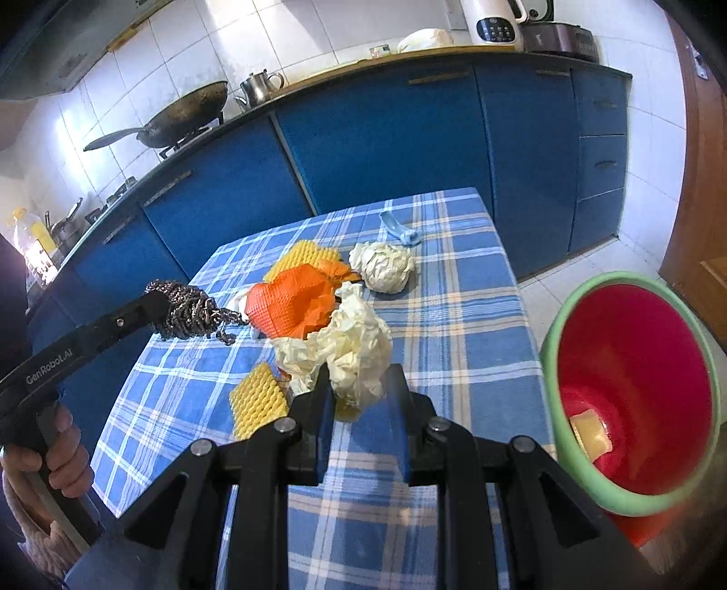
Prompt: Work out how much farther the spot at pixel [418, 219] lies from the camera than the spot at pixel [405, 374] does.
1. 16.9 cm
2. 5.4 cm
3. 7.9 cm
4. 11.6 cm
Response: 1. 16.9 cm

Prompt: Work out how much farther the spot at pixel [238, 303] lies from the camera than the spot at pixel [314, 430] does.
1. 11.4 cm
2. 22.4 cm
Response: 2. 22.4 cm

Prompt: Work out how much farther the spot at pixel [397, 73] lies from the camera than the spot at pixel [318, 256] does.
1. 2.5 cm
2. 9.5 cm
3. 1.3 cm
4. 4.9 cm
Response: 2. 9.5 cm

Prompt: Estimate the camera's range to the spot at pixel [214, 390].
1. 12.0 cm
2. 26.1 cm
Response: 2. 26.1 cm

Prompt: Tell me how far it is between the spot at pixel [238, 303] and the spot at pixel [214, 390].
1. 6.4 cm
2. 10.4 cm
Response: 2. 10.4 cm

